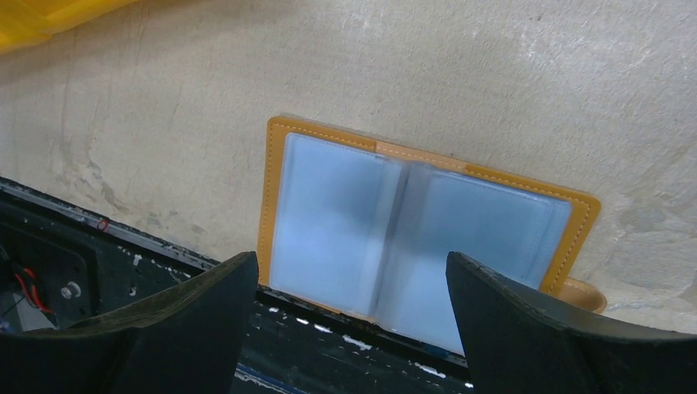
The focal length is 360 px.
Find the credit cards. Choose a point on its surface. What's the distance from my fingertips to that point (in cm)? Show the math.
Where the fingertips would meet: pixel (350, 265), depth ≈ 14.8 cm
Credit cards: pixel (330, 217), depth ≈ 18.9 cm
Ahead = object depth − fingertip depth = 18.9 − 14.8 = 4.1 cm
Right of the fingertips ≈ -1.1 cm
Down from the fingertips ≈ -1.8 cm
Straight-line distance = √(ahead² + right² + down²) = √(4.1² + (-1.1)² + (-1.8)²) = 4.6 cm
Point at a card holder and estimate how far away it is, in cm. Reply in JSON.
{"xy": [423, 158], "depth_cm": 16.7}
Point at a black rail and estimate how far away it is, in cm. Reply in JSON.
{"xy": [124, 245], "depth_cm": 25.6}
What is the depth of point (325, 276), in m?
0.20
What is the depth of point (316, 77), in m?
0.17
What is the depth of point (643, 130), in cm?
14.0
